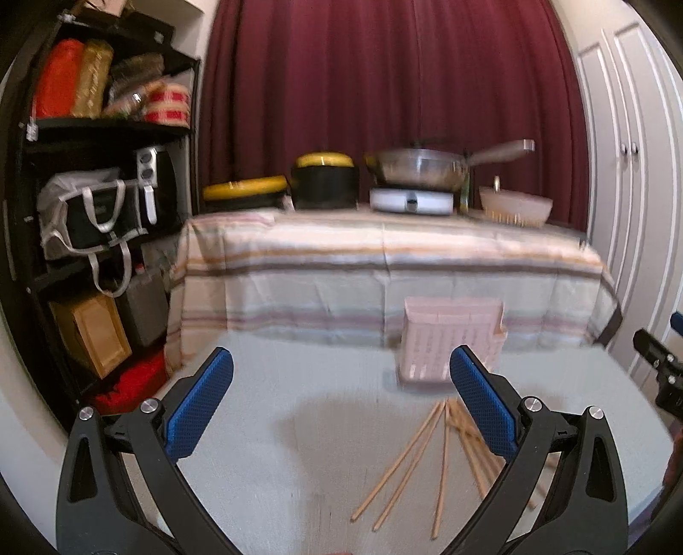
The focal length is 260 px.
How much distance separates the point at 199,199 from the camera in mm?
970

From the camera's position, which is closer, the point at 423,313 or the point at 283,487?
the point at 283,487

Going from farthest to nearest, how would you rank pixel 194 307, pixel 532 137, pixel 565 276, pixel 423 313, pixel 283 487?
pixel 532 137
pixel 194 307
pixel 565 276
pixel 423 313
pixel 283 487

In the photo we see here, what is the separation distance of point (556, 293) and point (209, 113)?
4.820 feet

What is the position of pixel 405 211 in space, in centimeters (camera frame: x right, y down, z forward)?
(16.7, -17.0, 66.9)

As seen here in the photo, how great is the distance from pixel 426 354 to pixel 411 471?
19.1 cm

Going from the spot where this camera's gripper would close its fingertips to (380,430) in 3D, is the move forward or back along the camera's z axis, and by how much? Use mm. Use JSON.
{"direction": "forward", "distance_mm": 212}

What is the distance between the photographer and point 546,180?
0.835 metres

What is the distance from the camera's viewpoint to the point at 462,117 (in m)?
0.867

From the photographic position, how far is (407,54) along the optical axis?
797 millimetres

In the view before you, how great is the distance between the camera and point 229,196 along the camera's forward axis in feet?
2.358

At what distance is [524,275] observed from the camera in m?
0.523

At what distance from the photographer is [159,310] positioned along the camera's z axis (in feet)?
2.446

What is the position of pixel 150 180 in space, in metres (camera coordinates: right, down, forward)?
(-0.665, -0.332, 0.695)

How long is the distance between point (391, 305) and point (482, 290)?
0.224 meters

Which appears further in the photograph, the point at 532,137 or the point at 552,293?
the point at 532,137

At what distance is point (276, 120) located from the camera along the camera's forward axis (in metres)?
0.995

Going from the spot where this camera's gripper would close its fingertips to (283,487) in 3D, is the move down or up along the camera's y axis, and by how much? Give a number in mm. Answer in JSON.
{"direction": "down", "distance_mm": 231}

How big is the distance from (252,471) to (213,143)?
48.36 inches

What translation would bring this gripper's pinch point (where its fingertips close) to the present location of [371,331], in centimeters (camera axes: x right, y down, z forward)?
(7.4, 10.3, 51.5)

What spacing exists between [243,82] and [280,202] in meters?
0.699

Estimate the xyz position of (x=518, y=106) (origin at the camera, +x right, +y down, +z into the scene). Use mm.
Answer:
(767, -738, 776)

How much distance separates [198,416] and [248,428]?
33.3cm

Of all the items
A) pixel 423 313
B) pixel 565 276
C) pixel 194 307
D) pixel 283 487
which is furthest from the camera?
pixel 194 307

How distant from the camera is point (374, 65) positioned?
2.790 ft

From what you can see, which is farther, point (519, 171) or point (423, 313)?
point (519, 171)

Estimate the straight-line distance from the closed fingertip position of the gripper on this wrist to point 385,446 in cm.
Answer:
28.4
